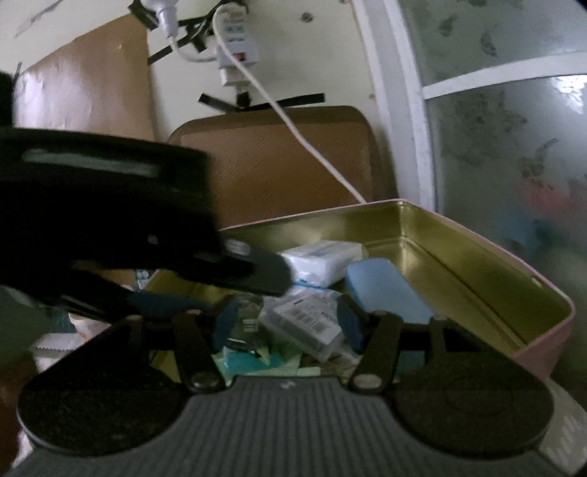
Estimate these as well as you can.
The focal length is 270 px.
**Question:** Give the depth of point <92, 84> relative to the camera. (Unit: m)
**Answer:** 0.375 m

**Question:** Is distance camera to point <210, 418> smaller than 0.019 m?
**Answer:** no

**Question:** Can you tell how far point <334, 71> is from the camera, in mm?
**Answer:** 435 mm

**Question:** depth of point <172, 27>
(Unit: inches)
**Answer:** 12.1 in

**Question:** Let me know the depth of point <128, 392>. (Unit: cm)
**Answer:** 4.6 cm

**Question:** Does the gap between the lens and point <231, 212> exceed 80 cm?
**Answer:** no

